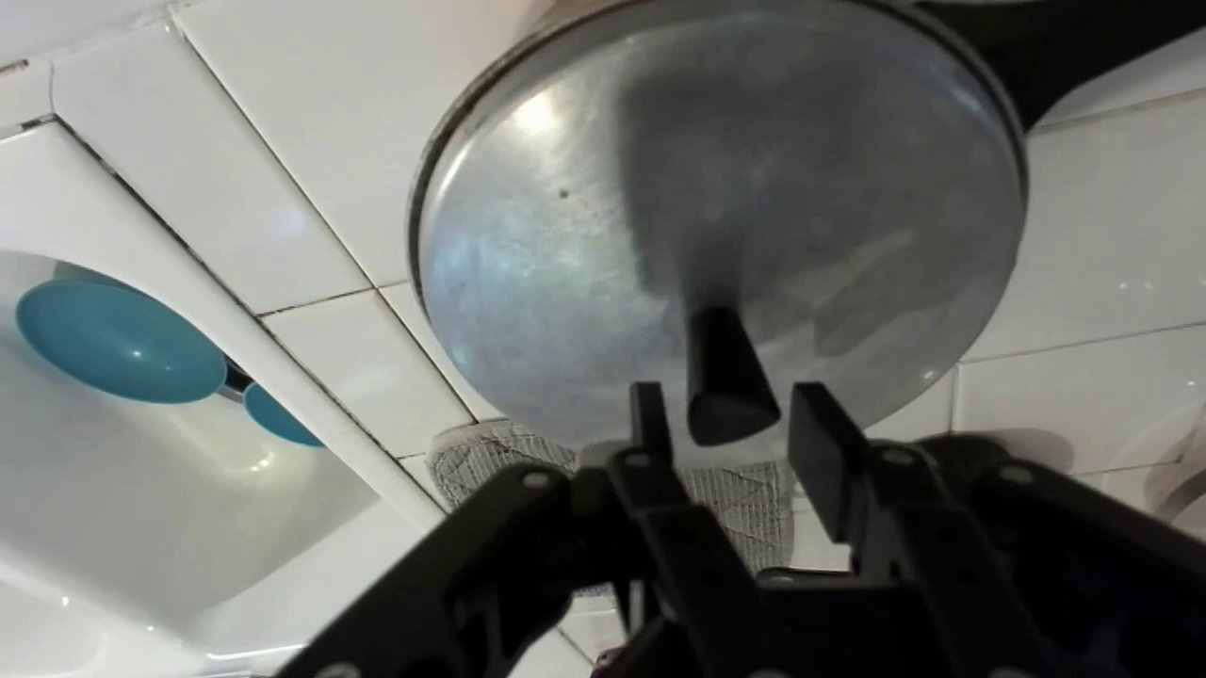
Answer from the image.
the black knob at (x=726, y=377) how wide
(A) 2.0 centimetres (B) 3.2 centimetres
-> (A) 2.0 centimetres
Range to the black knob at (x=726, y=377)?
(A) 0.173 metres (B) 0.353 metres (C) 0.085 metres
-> (A) 0.173 metres
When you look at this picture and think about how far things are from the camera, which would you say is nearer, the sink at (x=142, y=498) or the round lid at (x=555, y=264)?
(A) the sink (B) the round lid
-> (B) the round lid
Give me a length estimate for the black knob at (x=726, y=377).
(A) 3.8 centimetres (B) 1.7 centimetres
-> (A) 3.8 centimetres
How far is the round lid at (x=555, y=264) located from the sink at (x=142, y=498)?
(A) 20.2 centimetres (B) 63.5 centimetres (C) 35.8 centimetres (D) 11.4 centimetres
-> (B) 63.5 centimetres
